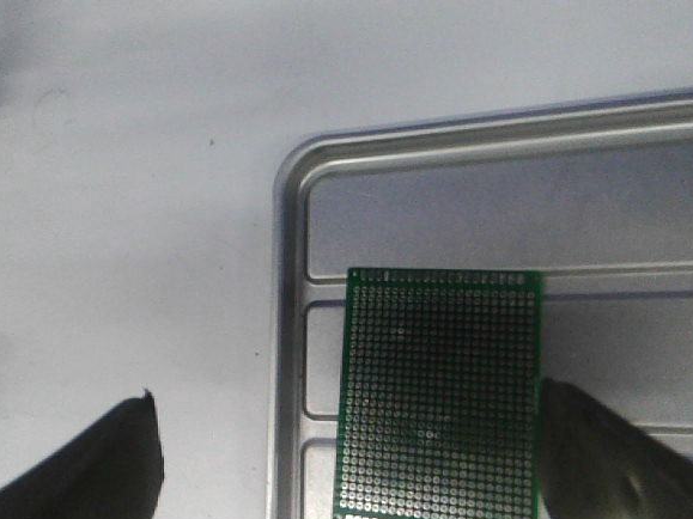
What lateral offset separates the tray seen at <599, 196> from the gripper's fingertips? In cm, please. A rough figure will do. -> Maybe 7 cm right.
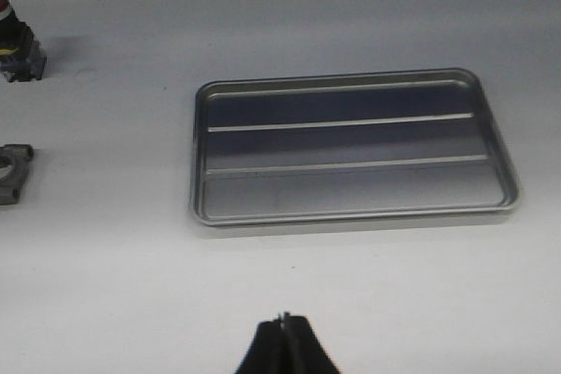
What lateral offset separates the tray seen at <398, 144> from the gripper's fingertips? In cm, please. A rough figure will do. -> Maybe 9 cm right.
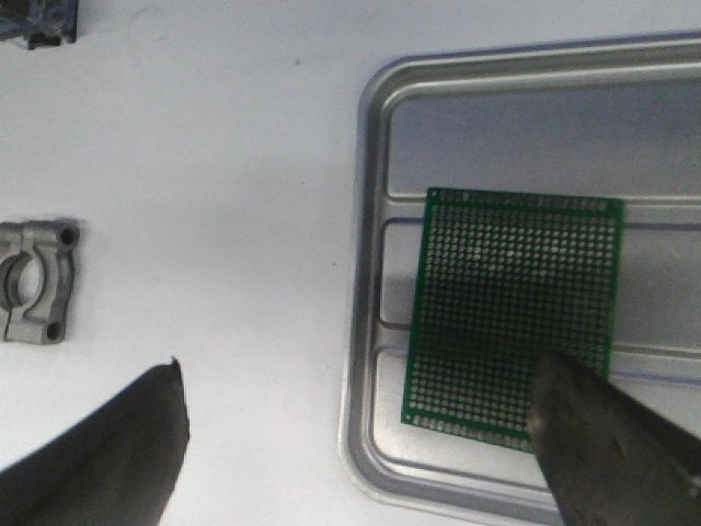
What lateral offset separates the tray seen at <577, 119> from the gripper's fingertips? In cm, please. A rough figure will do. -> Maybe 7 cm right.
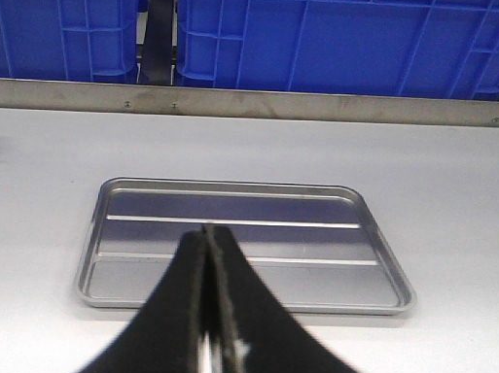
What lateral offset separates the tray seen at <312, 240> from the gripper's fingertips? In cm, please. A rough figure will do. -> Maybe 9 cm right.
